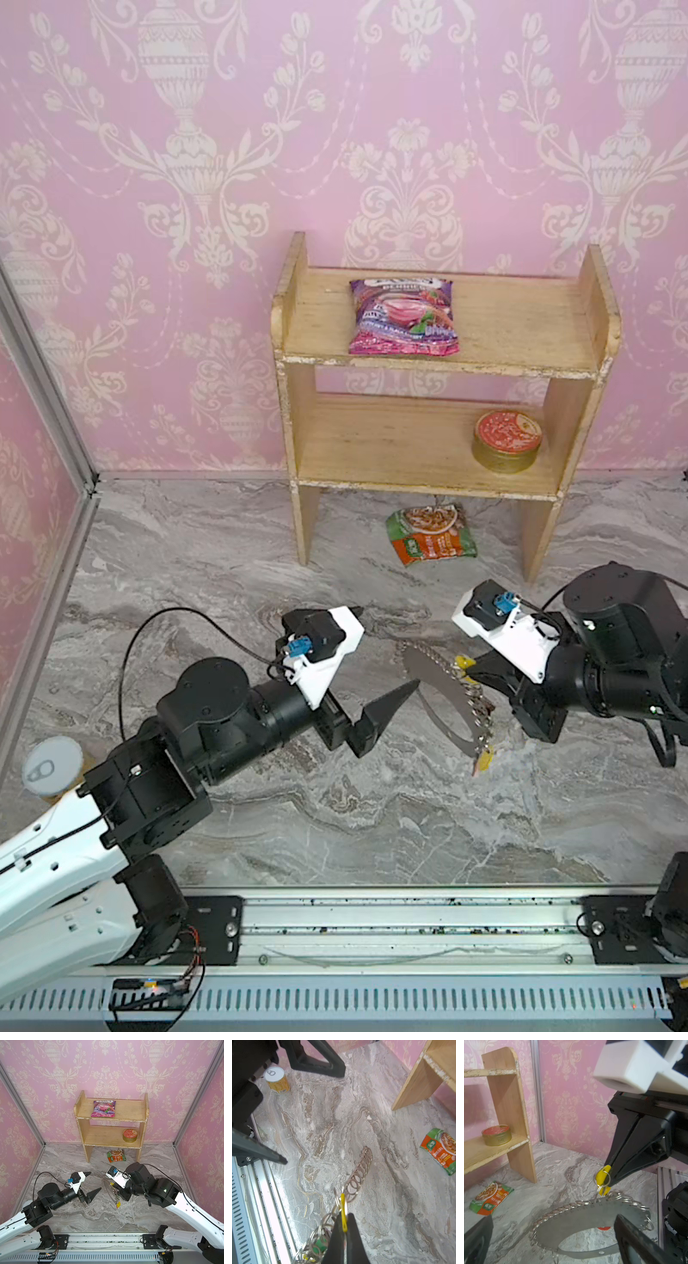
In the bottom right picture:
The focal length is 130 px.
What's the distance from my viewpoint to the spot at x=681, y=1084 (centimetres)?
11.0
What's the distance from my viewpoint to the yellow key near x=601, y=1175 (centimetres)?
15.1
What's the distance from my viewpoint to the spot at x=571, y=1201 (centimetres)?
49.6
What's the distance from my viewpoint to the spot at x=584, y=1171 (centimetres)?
65.2
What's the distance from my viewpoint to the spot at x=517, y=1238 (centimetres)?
36.5
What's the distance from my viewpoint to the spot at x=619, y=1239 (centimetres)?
9.6
